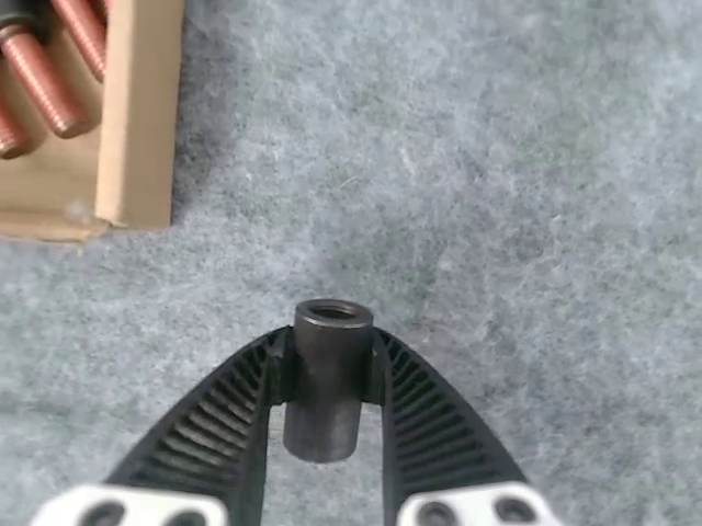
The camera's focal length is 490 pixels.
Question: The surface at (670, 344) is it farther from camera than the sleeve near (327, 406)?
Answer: Yes

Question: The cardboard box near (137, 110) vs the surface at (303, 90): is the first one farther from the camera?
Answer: No

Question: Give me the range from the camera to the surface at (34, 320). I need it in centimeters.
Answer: 14.7

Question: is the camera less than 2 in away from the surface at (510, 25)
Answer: No

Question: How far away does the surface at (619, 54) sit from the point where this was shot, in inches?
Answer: 5.8

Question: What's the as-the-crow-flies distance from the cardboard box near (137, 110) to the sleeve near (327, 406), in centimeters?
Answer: 8.1

